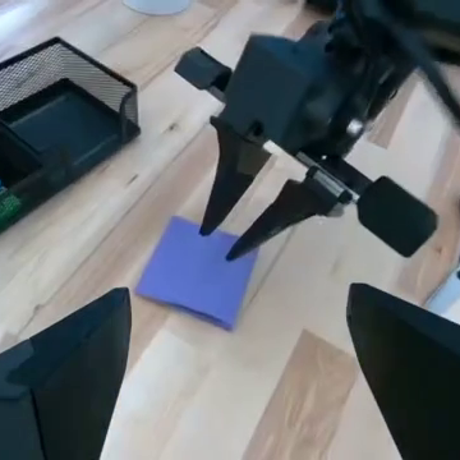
Which side of the jaws is the purple notepad on in the picture, left or right?
A. right
B. left
=> B
If the gripper's fingertips can travel only 800 mm, is the black organizer at 56,95 within reach?
A. Yes
B. No
=> A
Image question: is the black organizer at 56,95 up or down from the purple notepad?
A. up
B. down
=> A
If the gripper moves 400 mm forward, will its fingertips undershoot the purple notepad?
A. No
B. Yes
=> A
